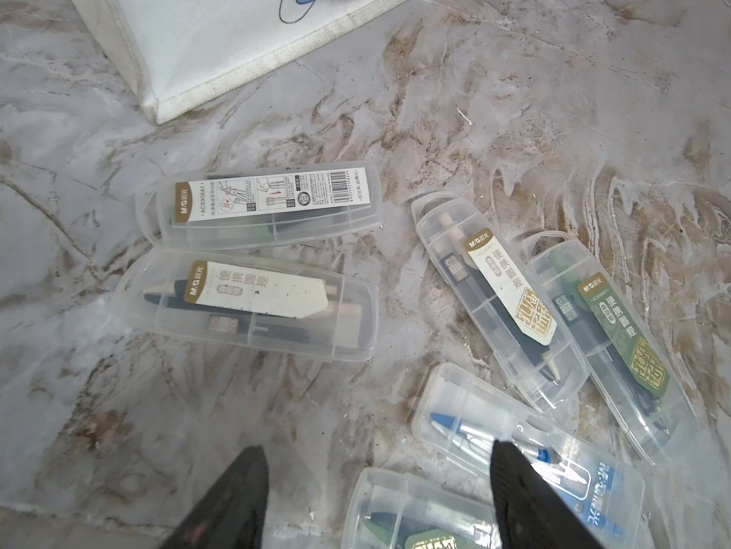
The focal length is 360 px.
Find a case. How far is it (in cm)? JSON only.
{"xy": [466, 413], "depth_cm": 19.4}
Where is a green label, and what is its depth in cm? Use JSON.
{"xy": [637, 353], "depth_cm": 21.4}
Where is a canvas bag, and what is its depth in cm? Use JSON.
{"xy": [202, 2], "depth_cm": 20.9}
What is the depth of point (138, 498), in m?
0.172
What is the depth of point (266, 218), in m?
0.226
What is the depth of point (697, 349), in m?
0.242
